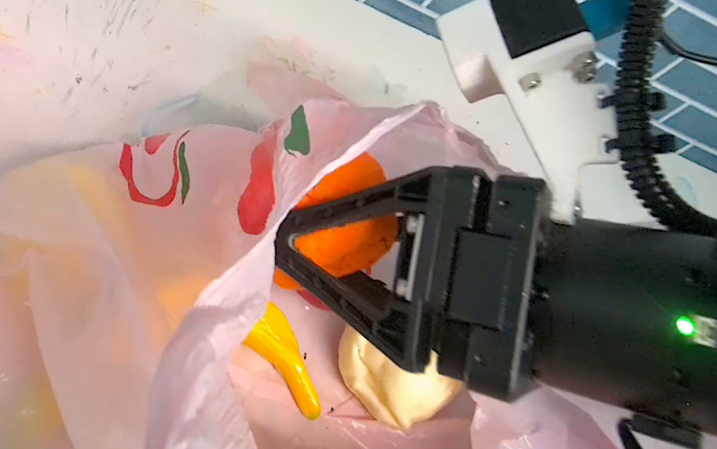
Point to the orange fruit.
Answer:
[348, 173]

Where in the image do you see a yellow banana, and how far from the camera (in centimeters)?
(285, 362), 34.4 centimeters

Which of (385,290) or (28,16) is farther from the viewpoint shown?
(28,16)

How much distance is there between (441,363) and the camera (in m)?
0.219

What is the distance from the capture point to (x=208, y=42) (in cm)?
48.7

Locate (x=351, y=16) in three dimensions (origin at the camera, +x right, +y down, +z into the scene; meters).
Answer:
(-0.011, -0.205, 0.638)

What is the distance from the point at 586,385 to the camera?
0.214 metres

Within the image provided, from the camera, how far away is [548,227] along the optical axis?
222 mm

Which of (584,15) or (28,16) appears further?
(28,16)

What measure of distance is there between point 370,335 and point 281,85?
324mm

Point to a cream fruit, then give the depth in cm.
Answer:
[385,391], 35.9 cm

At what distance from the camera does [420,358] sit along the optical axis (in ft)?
0.726

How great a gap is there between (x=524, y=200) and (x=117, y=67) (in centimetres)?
32.0

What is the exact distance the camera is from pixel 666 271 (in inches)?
8.08

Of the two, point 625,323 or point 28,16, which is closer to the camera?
point 625,323

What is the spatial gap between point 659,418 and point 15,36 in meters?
0.401

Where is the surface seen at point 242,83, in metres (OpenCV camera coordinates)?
(-0.098, -0.110, 0.486)

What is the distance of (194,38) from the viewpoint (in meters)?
0.480

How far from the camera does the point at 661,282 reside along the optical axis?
0.204 m

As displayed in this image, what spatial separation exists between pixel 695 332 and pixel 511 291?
4.2 centimetres
